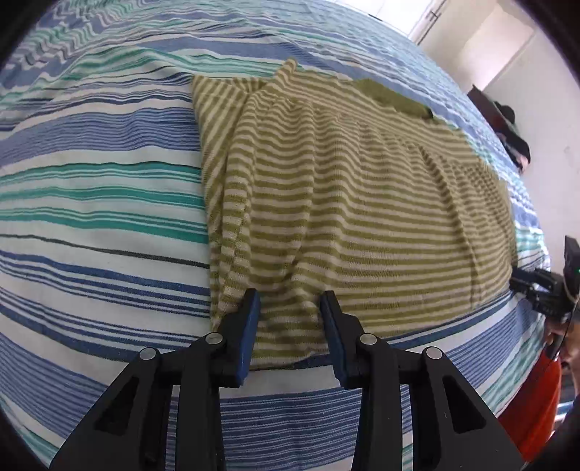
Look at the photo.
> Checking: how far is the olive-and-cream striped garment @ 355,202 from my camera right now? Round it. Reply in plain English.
In camera coordinates, the olive-and-cream striped garment @ 355,202 has a depth of 5 inches.
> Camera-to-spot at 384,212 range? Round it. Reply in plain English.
The image puts the spot at 384,212 at a depth of 6 inches.
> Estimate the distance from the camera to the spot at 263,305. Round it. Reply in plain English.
The distance between the camera and the spot at 263,305 comes out to 4 inches.
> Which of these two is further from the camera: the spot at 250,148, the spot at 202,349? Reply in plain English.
Of the spot at 250,148 and the spot at 202,349, the one with the larger depth is the spot at 250,148.
